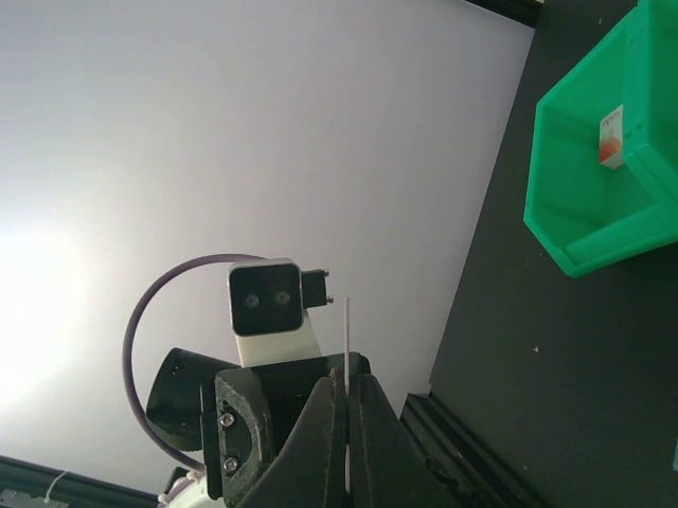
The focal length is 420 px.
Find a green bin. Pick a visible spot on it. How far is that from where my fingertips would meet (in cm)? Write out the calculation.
Where the fingertips would meet: at (346, 399), depth ≈ 9.6 cm
Green bin: at (594, 216), depth ≈ 38.0 cm
Forward = object depth - fingertip depth = 38.0 - 9.6 = 28.4 cm
Right of the fingertips ≈ 23.8 cm
Down from the fingertips ≈ -6.9 cm
Straight-line distance = sqrt(forward^2 + right^2 + down^2) = sqrt(28.4^2 + 23.8^2 + (-6.9)^2) = 37.7 cm
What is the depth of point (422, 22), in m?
0.746
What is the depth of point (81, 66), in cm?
68.6
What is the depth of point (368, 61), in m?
0.734
